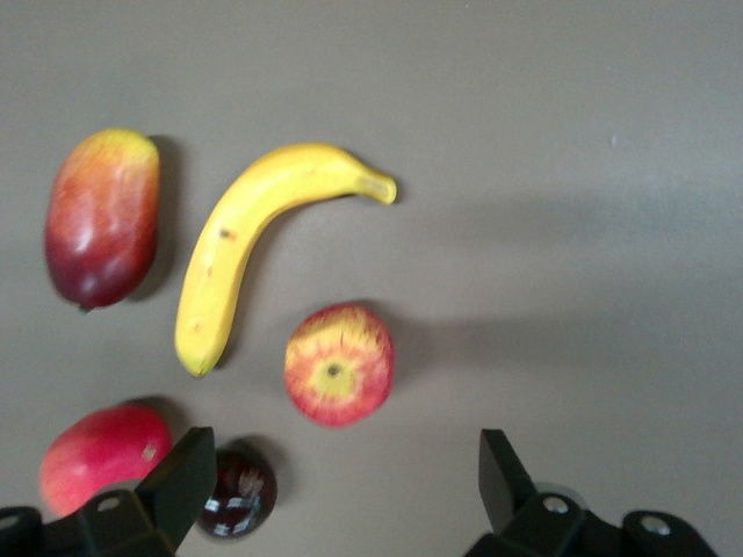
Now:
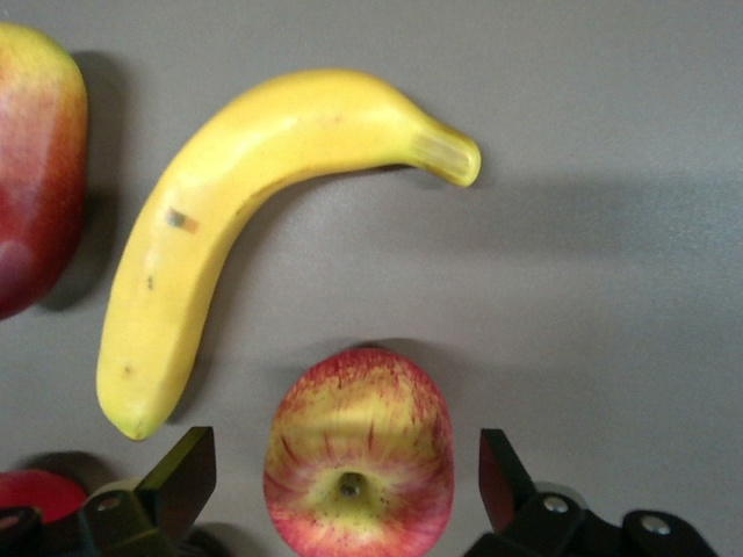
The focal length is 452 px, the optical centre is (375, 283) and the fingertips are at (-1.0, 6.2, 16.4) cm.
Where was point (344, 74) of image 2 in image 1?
[314, 146]
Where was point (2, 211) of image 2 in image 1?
[121, 237]
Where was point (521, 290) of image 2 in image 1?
[431, 264]
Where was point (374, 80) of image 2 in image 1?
[332, 148]
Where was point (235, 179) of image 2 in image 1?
[256, 208]
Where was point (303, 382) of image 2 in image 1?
[303, 323]
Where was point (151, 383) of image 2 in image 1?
[210, 335]
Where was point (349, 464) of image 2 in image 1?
[331, 357]
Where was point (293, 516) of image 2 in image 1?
[303, 390]
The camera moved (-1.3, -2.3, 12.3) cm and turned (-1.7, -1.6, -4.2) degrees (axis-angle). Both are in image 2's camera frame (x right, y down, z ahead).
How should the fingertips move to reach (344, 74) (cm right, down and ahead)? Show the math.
Same point in image 1: (314, 146)
Lens distortion: small
With the camera's turn undone = (314, 146) rotated by (1.7, 1.6, 4.2) degrees = (337, 128)
Shift in y = 128 - 74 = 54 px
Pixels from centre = 128 - 283 = -155 px
Depth = (focal length * move down - pixels from centre * move ahead) / shift = (452 * (-2.3) - (-155) * 12.3) / 54 = (-1039.6 - (-1906.5)) / 54 = 866.9 / 54 = 16.1 cm
Right of the camera = (x - centre x) * depth / focal length = (344 - 375) * 16.1 / 452 = -1.1 cm
Down from the camera = (y - centre y) * depth / focal length = (74 - 283) * 16.1 / 452 = -7.4 cm
From the fingertips = (right, down, depth) - fingertips = (-1.1, -7.4, 16.1) - (-1.0, 6.2, 16.4) = (-0.1, -13.6, -0.3) cm
Is that point where the fingertips would close? no
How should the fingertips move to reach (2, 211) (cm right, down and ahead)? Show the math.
Same point in image 1: (121, 237)
Lens distortion: small
With the camera's turn undone = (121, 237) rotated by (1.7, 1.6, 4.2) degrees = (141, 206)
Shift in x = 141 - 2 = 139 px
Pixels from centre = 141 - 375 = -234 px
Depth = (focal length * move right - pixels from centre * move ahead) / shift = (452 * (-1.3) - (-234) * 12.3) / 139 = (-587.6 - (-2878.2)) / 139 = 2290.6 / 139 = 16.5 cm
Right of the camera ~ -13.8 cm
Down from the camera ~ -2.7 cm
From the fingertips = (right, down, depth) - fingertips = (-13.8, -2.7, 16.5) - (-1.0, 6.2, 16.4) = (-12.8, -8.9, 0.1) cm
Is that point where the fingertips would close? no
